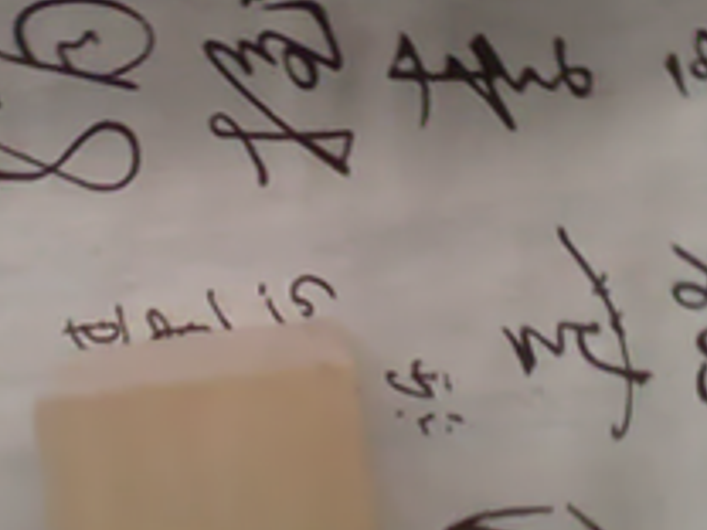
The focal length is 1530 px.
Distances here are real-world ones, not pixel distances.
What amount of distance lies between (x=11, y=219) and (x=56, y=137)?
2.0cm

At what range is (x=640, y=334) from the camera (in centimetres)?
33.5

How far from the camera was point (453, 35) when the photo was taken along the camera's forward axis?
0.33 m

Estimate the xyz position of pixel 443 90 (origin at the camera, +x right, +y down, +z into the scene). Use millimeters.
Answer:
(20, -38, 334)

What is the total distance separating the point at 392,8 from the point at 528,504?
0.11 meters

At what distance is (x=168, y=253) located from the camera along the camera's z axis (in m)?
0.33

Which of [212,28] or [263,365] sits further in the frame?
[212,28]

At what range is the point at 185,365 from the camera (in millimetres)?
296

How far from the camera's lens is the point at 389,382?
0.34 m

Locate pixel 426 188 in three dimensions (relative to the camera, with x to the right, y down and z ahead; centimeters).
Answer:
(1.6, -1.7, 33.5)

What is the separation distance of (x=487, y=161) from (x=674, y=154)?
0.131ft

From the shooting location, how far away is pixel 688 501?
33.1 cm

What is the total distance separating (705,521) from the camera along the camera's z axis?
12.96 inches

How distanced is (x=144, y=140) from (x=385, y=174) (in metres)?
0.05

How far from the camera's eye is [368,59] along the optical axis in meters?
0.33

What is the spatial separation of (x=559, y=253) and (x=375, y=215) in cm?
4.1

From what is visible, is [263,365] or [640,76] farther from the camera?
[640,76]

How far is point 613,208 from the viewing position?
0.34m

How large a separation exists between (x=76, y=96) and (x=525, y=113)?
98mm

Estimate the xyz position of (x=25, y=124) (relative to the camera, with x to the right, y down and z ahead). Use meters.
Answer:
(-0.071, -0.030, 0.326)
